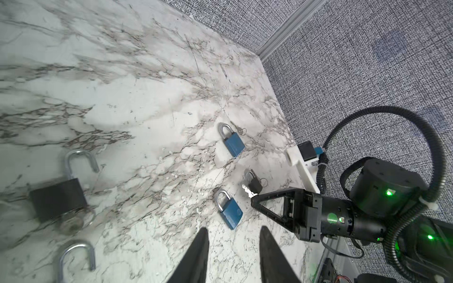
Robot, how far forward along the gripper's axis is the large blue padlock @ (230, 211) from your fingertips?
1: 0.135 m
2: 0.254 m
1: 0.135 m
